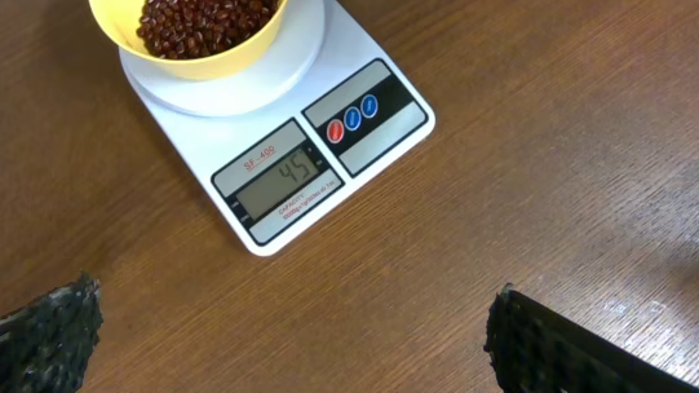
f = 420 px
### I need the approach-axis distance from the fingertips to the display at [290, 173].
0.169 m.

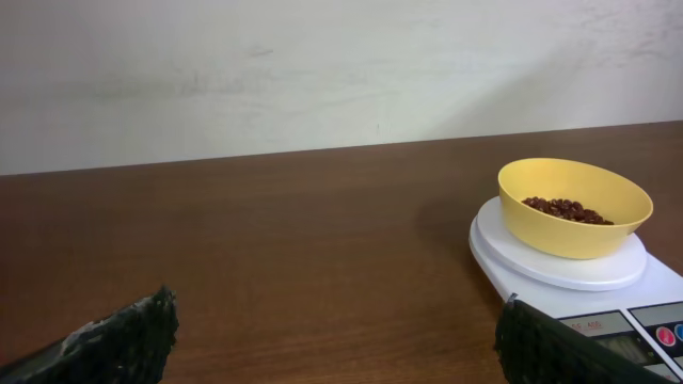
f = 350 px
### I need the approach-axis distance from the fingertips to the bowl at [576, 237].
0.159 m.

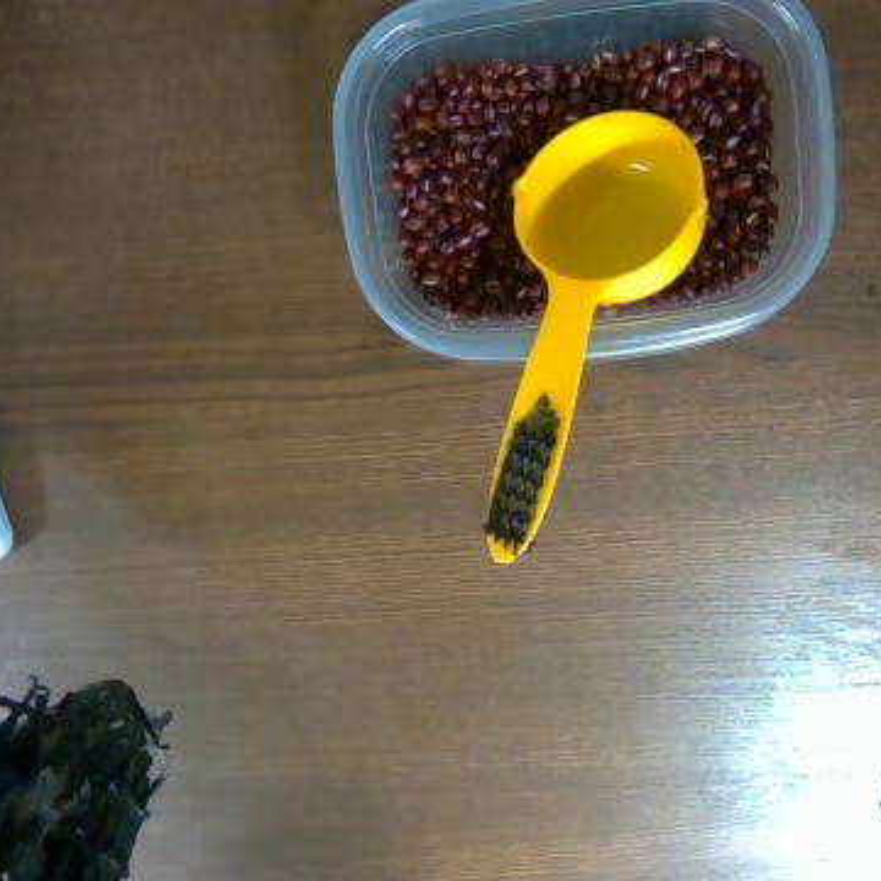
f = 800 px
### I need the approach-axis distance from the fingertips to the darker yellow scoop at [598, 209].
0.211 m.

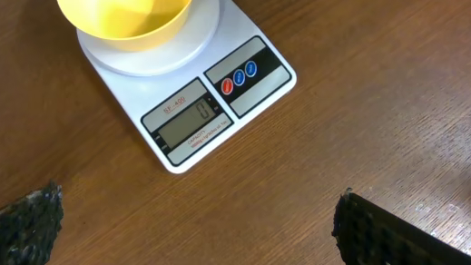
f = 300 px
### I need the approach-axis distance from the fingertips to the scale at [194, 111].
0.171 m.

